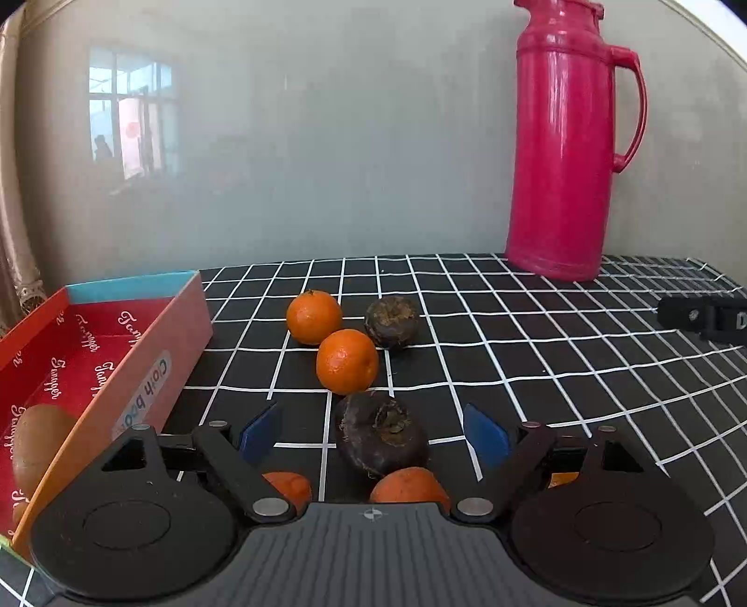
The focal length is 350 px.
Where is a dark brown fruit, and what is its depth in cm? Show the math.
Location: (381, 434)
Edge pixels: (336, 445), (418, 421)
Size in the image = sqrt((418 - 336)^2 + (445 - 421)^2) = 85 px
Real size ≈ 4.1 cm
Depth = focal length * real size / size in the image = 350 * 4.1 / 85 = 16.9 cm
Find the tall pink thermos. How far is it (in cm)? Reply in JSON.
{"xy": [567, 140], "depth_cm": 31.0}
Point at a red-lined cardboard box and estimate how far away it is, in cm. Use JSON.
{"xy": [154, 369], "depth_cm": 17.9}
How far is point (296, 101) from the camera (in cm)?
36.9
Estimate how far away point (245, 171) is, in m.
0.407
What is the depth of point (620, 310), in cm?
31.0
